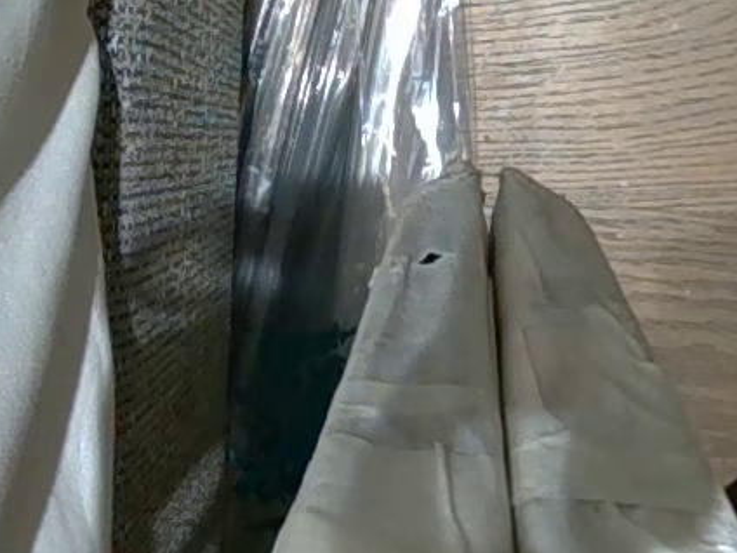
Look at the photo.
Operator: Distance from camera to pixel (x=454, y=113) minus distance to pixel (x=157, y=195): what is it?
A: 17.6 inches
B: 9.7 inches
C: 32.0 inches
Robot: B
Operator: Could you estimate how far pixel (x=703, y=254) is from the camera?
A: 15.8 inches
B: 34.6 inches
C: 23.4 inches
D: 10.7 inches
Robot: C
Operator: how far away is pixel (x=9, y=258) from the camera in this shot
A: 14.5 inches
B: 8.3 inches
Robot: B
